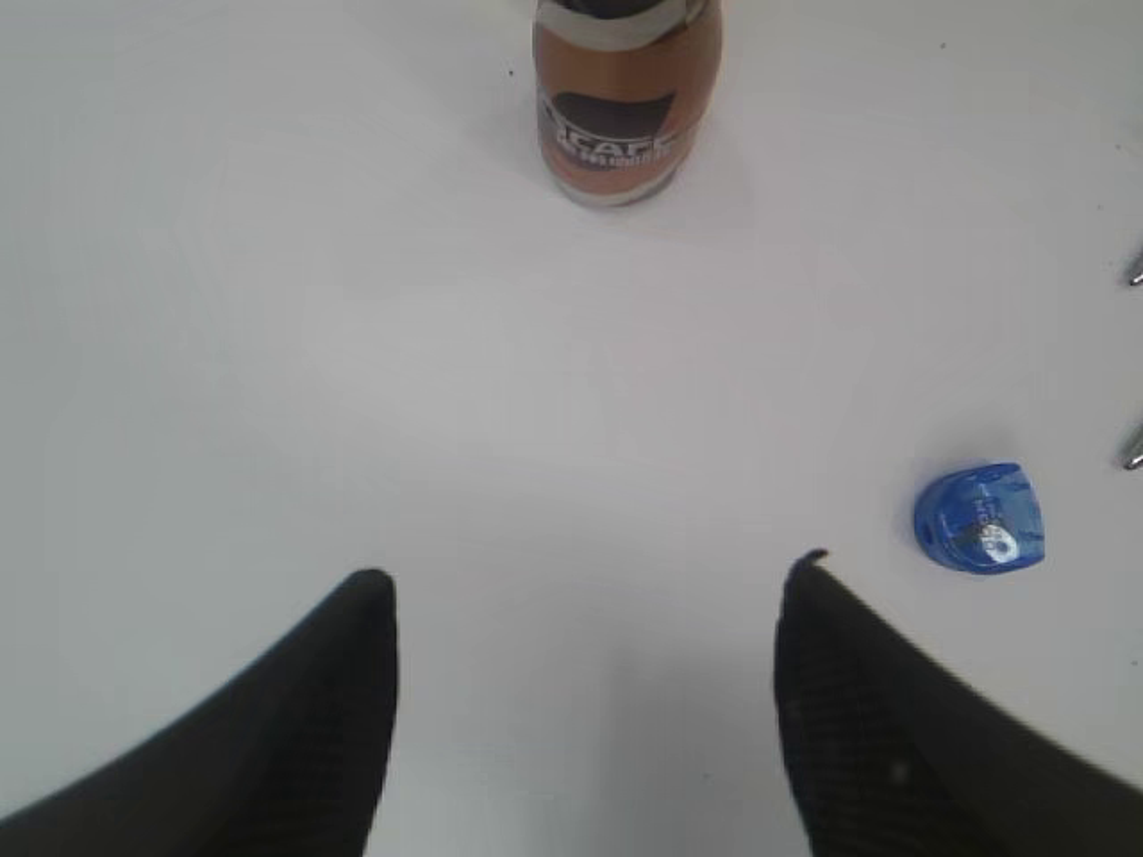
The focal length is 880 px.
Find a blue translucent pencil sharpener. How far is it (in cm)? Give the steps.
Location: (977, 522)
Edges: (966, 470), (989, 573)
Span in pixels = sqrt((989 - 966)^2 + (573 - 470)^2) = 106 px
Real span: about 3.6 cm
Distance from the camera = focal length * real span / span in pixels = 880 * 3.6 / 106 = 29.9 cm
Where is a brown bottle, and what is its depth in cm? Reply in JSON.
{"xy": [625, 66], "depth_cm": 23.7}
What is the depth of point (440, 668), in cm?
31.8
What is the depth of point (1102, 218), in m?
0.34
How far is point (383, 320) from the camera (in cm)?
33.0
